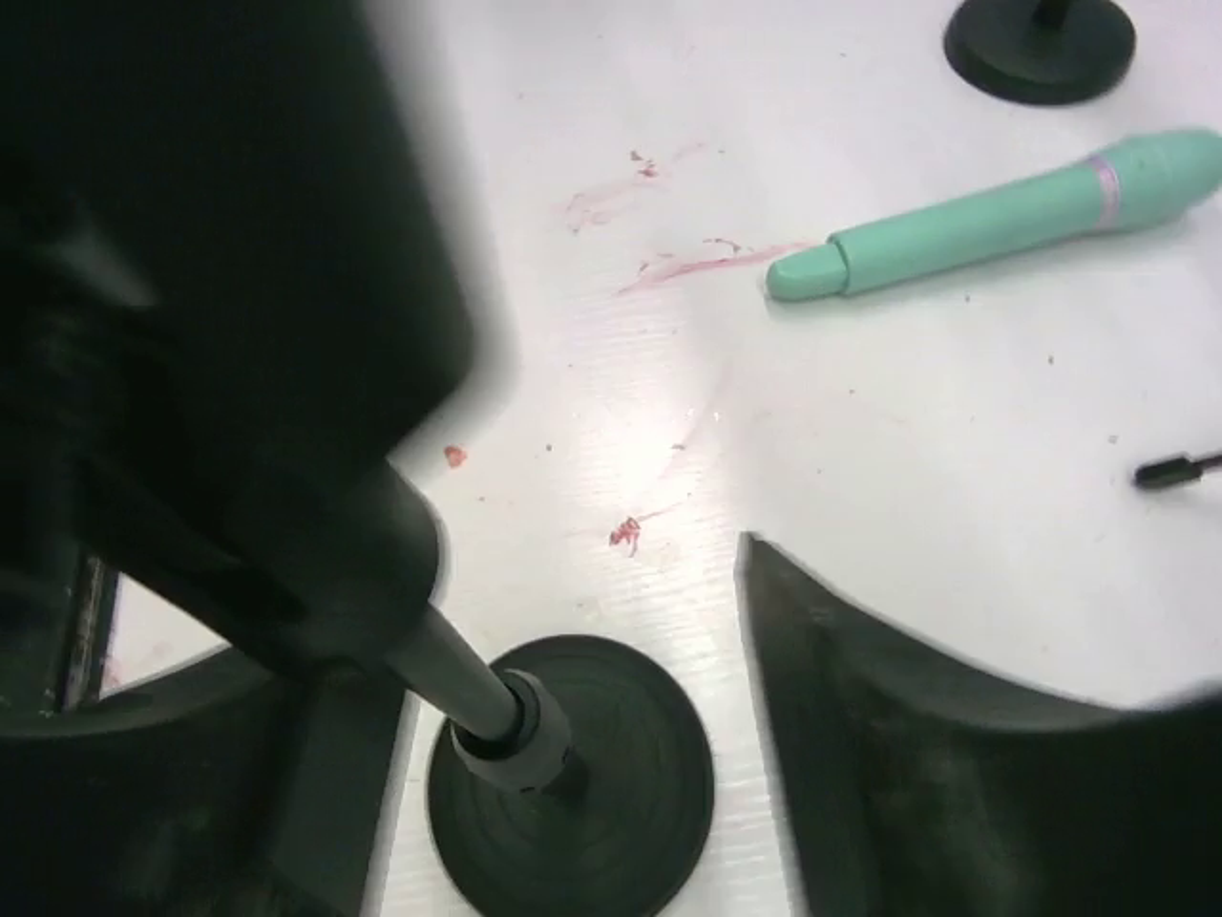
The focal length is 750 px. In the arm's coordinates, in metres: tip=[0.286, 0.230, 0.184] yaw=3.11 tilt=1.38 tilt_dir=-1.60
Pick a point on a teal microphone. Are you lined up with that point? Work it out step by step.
Teal microphone: pixel (1138, 182)
Spot straight below the gripper: (620, 716)
Error right in the image ≈ 0.261 m
Error up in the image ≈ 0.238 m
Image right, in the arm's axes = (cos(yaw), sin(yaw)) = (cos(3.11), sin(3.11)) = (-1.000, 0.032)
Image up, in the arm's axes = (-sin(yaw), cos(yaw)) = (-0.032, -1.000)
Move = error right × image right + error up × image up = 0.261 × (-1.000, 0.032) + 0.238 × (-0.032, -1.000) = (-0.269, -0.230) m
Goal = tip + move = (0.286, 0.230) + (-0.269, -0.230) = (0.017, 0.000) m
Distance to move = √((-0.269)² + (-0.230)²) = 0.354 m
Lined up (within 0.02 m)? 0.354 ≥ 0.02, so no
